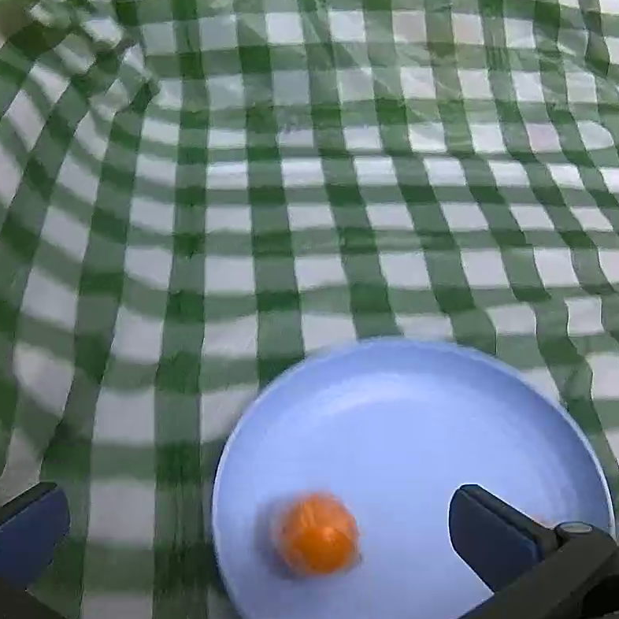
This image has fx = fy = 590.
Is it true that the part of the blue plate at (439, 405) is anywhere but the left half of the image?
Yes
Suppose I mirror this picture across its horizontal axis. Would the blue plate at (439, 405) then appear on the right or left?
Right
